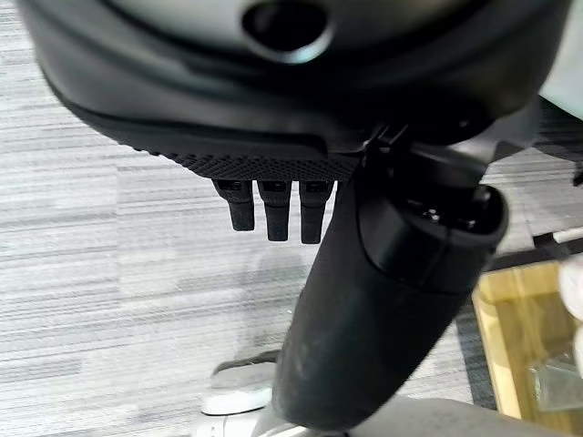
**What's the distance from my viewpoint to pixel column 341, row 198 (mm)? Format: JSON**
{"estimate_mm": 73}

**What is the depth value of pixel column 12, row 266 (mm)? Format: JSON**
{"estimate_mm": 521}

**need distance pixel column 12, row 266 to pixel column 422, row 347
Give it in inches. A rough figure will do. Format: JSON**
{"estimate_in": 29}

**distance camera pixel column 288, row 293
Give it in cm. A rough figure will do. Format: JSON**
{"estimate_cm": 56}

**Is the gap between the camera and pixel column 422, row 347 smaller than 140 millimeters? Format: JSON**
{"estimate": true}

